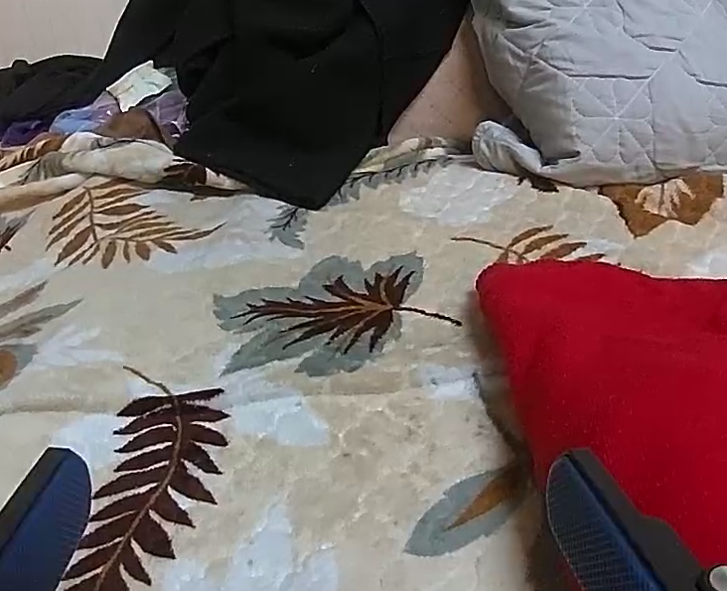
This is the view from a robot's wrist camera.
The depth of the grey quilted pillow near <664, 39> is 0.484 meters.
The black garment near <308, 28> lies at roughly 0.564 meters from the camera.
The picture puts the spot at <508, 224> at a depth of 0.468 meters.
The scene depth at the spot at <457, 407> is 0.311 meters.
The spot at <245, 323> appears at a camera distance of 0.382 meters.
